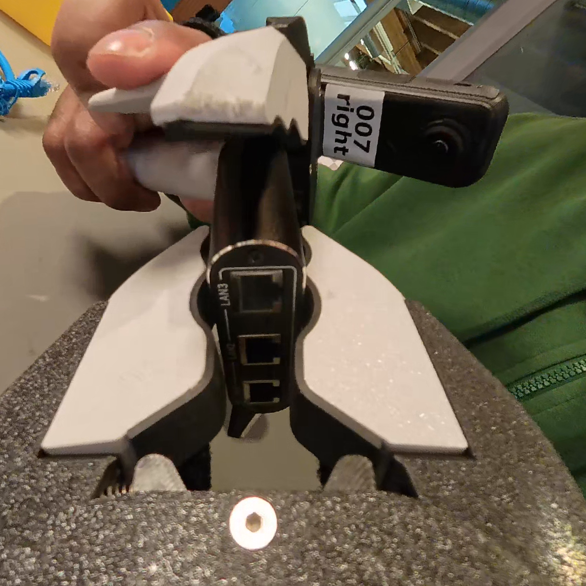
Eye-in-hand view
From where this photo was taken, how far away is the spot at pixel 566,35, in centimeters? No need to be exact. Return JSON.

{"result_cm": 209}

Which is farther away in this picture, the spot at pixel 302,465 or the black switch at pixel 257,304? Return JSON.

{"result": "spot at pixel 302,465"}

What's the depth to the spot at pixel 511,234, in centimeters? No need to be exact. Return JSON.

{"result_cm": 29}

What's nearer the camera in this picture, the spot at pixel 28,330 or the spot at pixel 97,110? Return JSON.

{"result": "spot at pixel 97,110"}

Is the spot at pixel 384,197 less than 60 cm from the camera? Return JSON.

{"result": true}

Give me the depth of the spot at pixel 390,260. [centimeters] No need to be exact. Return JSON.

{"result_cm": 32}

How far are the black switch at pixel 257,304 and the spot at pixel 390,260 from each other, in centimeters? No need to be exact. Return JSON.

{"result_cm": 25}

Now find how far the spot at pixel 28,330 is from the spot at pixel 566,35. [centimeters] No need to be exact. Return JSON.

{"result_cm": 286}

